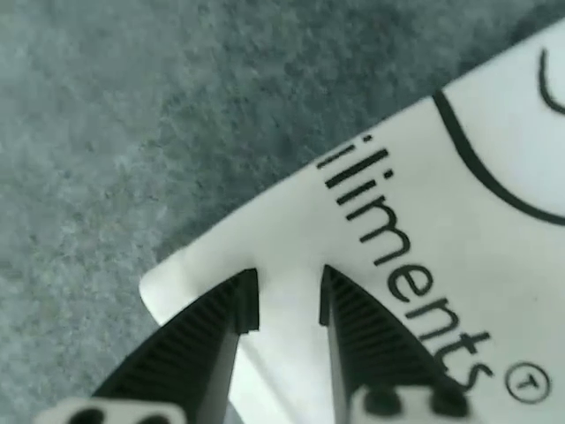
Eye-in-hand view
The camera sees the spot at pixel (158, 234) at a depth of 0.132 metres.
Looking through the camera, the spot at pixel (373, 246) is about 0.123 metres away.
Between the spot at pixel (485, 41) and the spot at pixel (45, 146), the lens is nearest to the spot at pixel (485, 41).
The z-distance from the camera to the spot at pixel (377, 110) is 0.116 metres.
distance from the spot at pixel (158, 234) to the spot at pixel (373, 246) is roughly 0.070 metres
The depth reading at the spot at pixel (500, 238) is 0.117 metres.
